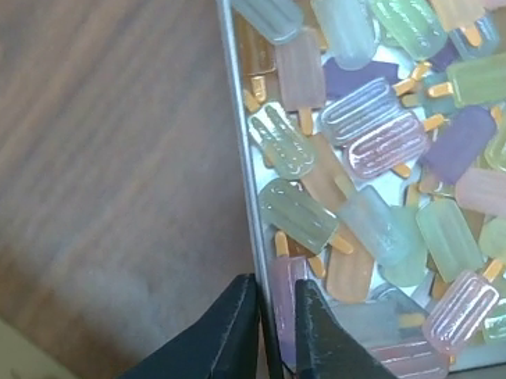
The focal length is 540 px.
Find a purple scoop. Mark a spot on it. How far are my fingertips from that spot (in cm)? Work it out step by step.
Where the fingertips would meet: at (277, 289), depth: about 14.8 cm
Purple scoop: at (463, 139), depth: about 18.0 cm
Ahead = object depth - fingertip depth = 18.0 - 14.8 = 3.2 cm
Right of the fingertips: about 6.0 cm
Down from the fingertips: about -4.5 cm
Total distance = sqrt(ahead^2 + right^2 + down^2) = sqrt(3.2^2 + 6.0^2 + (-4.5)^2) = 8.2 cm
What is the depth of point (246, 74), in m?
0.173
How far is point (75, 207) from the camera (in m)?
0.183
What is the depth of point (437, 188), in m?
0.179
